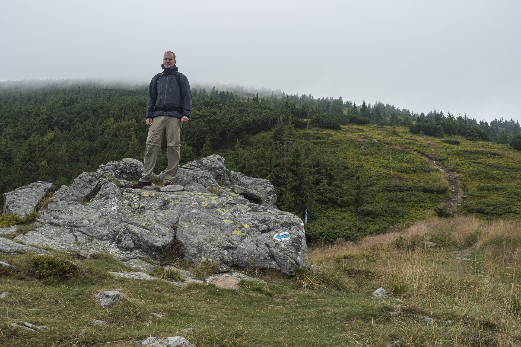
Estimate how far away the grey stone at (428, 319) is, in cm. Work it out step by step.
Endpoints: (415, 316), (438, 321)
Real size ~ 33.9 cm
Size in the image = sqrt((438 - 415)**2 + (321 - 316)**2) = 24 px
Focal length ~ 280 px
Depth = focal length * real size / size in the image = 280 * 33.9 / 24 = 395.5 cm
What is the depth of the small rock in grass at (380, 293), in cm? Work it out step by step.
Endpoints: (371, 294), (388, 296)
Real size ~ 33.6 cm
Size in the image = sqrt((388 - 371)**2 + (296 - 294)**2) = 17 px
Depth = focal length * real size / size in the image = 280 * 33.6 / 17 = 553.4 cm
